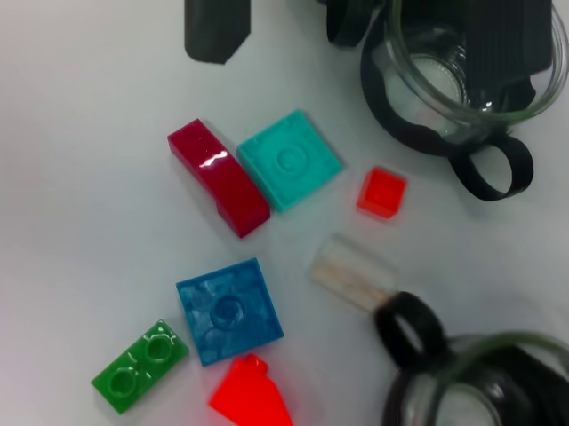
(1) Tell me the distance between the camera and the blue block at 229,309.
Solution: approximately 20.1 cm
(2) Depth estimate for the spot at pixel 506,375, please.
Solution: approximately 20.2 cm
(3) Between the blue block at 229,309 and the spot at pixel 554,269, how far is it?
Solution: approximately 14.4 cm
(4) Can you tell how far the spot at pixel 228,164 is from the camera?
Solution: approximately 21.3 cm
(5) Distance from the spot at pixel 228,164 to the spot at pixel 96,74?
Solution: approximately 6.7 cm
(6) Is the separation between the spot at pixel 229,106 and the camera under 50 cm?
Solution: yep
(7) What's the range from the camera to the spot at pixel 554,269?
Solution: approximately 23.9 cm
